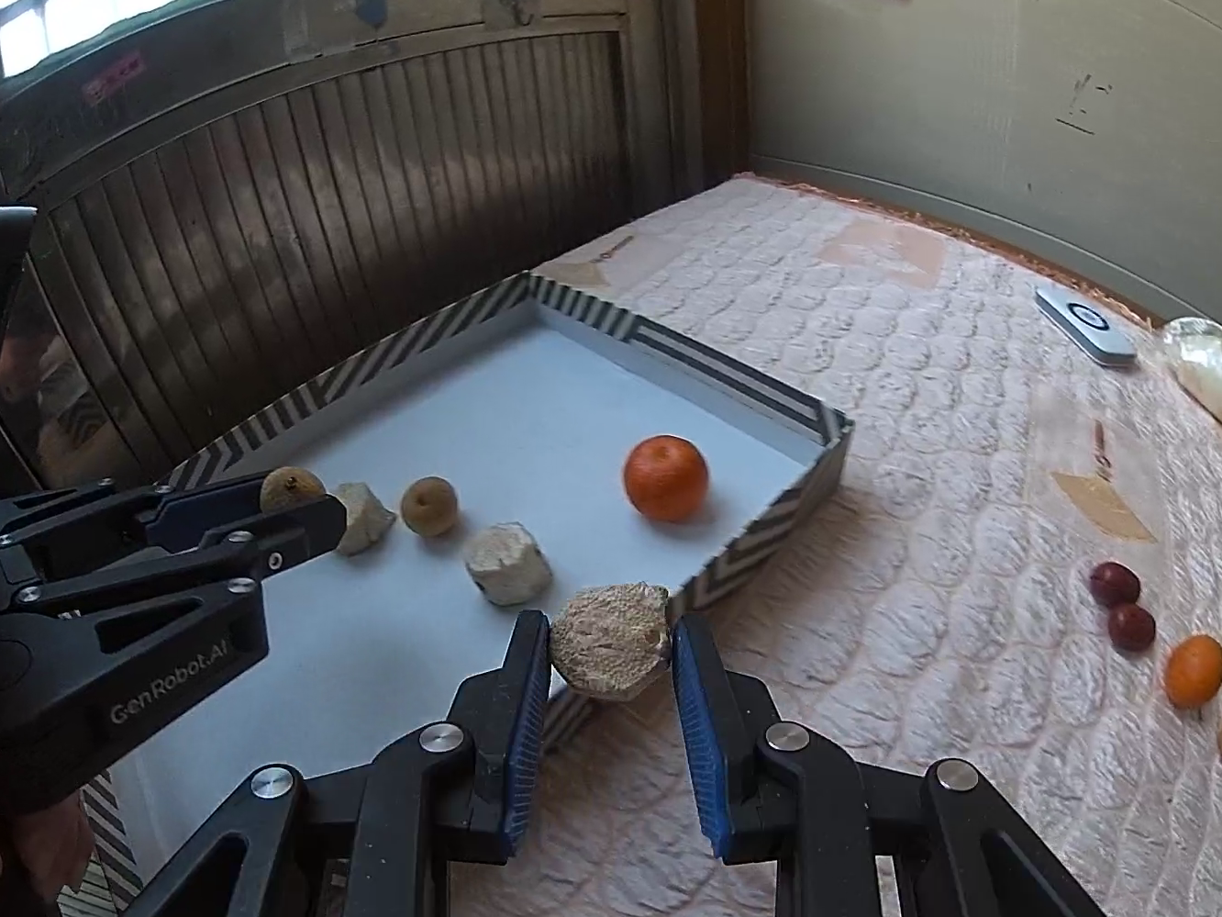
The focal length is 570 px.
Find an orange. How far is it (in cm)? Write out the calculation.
Location: (665, 475)
Opposite edges: (623, 478), (708, 478)
Size in the image = 708 - 623 = 85 px
Actual size ~ 3.3 cm
Distance from the camera = focal length * actual size / size in the image = 570 * 3.3 / 85 = 22.1 cm
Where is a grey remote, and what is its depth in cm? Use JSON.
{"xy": [1057, 305], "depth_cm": 32.5}
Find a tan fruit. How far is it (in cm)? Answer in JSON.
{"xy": [287, 486], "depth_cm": 16.9}
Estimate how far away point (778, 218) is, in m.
0.480
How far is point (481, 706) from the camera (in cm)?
8.9
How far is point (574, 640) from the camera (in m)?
0.116
